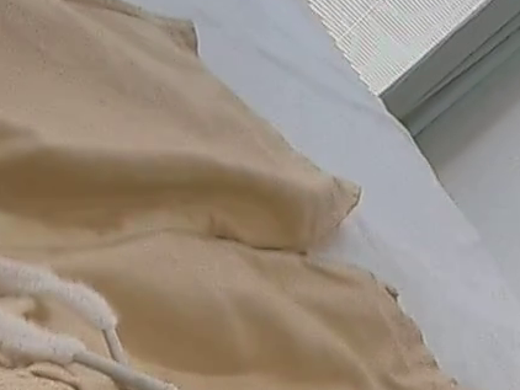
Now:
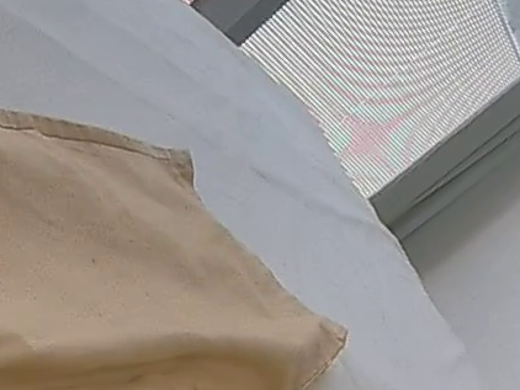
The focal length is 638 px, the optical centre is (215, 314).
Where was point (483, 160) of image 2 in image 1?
[489, 57]
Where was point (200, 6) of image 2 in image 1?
out of view
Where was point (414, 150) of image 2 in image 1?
[417, 49]
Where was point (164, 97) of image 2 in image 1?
out of view
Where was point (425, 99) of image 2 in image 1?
out of view
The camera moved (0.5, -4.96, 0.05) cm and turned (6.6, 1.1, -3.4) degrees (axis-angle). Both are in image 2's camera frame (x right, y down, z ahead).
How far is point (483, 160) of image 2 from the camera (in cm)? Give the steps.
Same point in image 1: (489, 57)
Lens distortion: too large to triangulate
Estimated depth ≈ 202.4 cm
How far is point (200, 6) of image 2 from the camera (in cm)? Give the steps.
Same point in image 1: out of view, so can't triangulate
Estimated depth ≈ 144.1 cm
